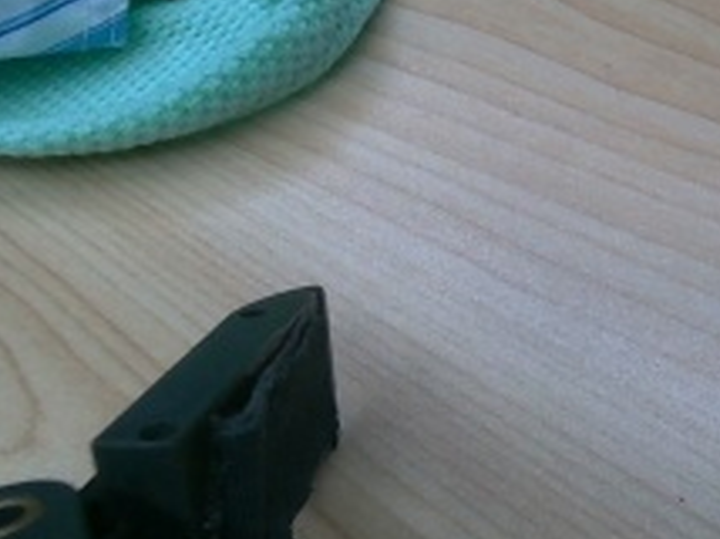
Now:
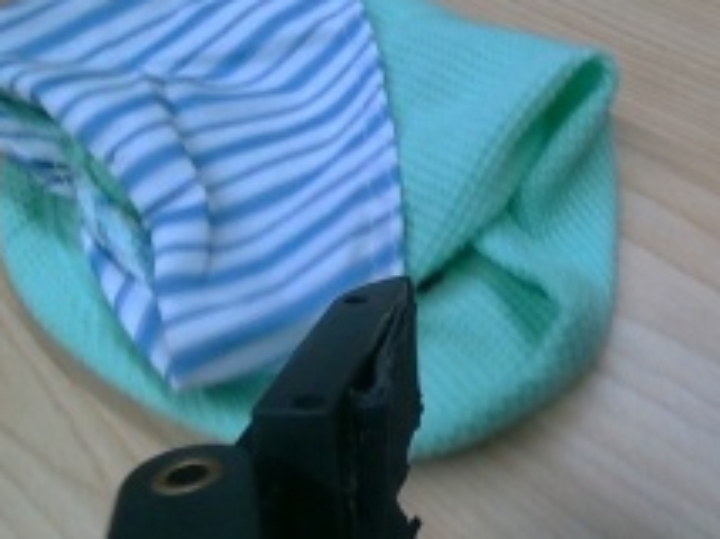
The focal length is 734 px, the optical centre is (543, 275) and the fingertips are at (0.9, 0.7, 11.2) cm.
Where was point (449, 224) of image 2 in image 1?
out of view
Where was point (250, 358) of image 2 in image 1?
out of view
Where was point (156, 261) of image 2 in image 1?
out of view
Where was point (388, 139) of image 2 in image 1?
out of view
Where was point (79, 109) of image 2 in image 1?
out of view
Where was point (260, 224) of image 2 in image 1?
out of view
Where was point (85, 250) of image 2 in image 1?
out of view
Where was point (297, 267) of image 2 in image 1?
out of view
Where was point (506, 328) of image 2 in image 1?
[255, 12]
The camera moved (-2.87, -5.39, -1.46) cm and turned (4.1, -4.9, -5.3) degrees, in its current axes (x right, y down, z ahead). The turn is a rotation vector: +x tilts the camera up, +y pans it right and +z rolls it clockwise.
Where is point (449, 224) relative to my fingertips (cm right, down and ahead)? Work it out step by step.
Same point in image 1: out of view, so can't triangulate
Estimated depth ≈ 15.9 cm
Right of the camera = (x - centre x) · depth / focal length = (449 - 543) · 15.9 / 734 = -2.0 cm
Down from the camera = (y - centre y) · depth / focal length = (224 - 275) · 15.9 / 734 = -1.1 cm
Offset = (right, down, depth) - fingertips = (-2.0, -1.1, 15.9) - (0.9, 0.7, 11.2) = (-2.9, -1.8, 4.7) cm
Between the fingers? no
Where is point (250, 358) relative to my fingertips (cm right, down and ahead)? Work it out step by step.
Same point in image 1: out of view, so can't triangulate
Estimated depth ≈ 14.2 cm
Right of the camera = (x - centre x) · depth / focal length = (250 - 543) · 14.2 / 734 = -5.7 cm
Down from the camera = (y - centre y) · depth / focal length = (358 - 275) · 14.2 / 734 = 1.6 cm
Offset = (right, down, depth) - fingertips = (-5.7, 1.6, 14.2) - (0.9, 0.7, 11.2) = (-6.6, 0.9, 3.0) cm
Between the fingers? no
